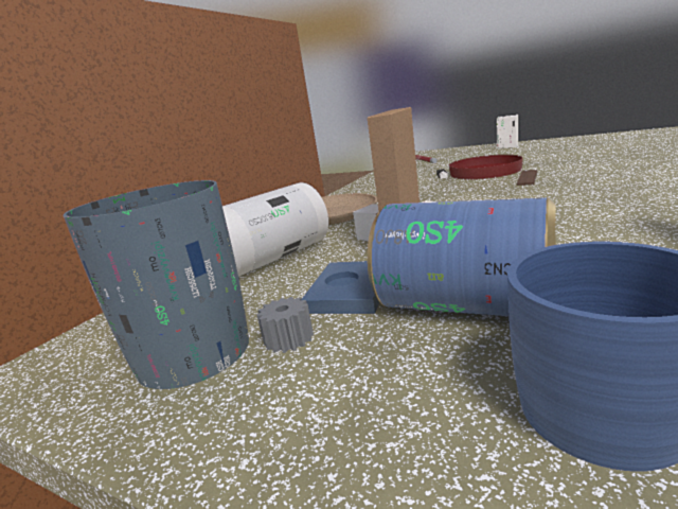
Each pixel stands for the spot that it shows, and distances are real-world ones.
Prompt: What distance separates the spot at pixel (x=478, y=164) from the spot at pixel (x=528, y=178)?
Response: 170 mm

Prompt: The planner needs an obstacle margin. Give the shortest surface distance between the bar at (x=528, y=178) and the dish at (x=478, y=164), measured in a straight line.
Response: 7 mm

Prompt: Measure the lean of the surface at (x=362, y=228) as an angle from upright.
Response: 0 deg

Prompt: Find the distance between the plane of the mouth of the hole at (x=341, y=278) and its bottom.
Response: 5 mm

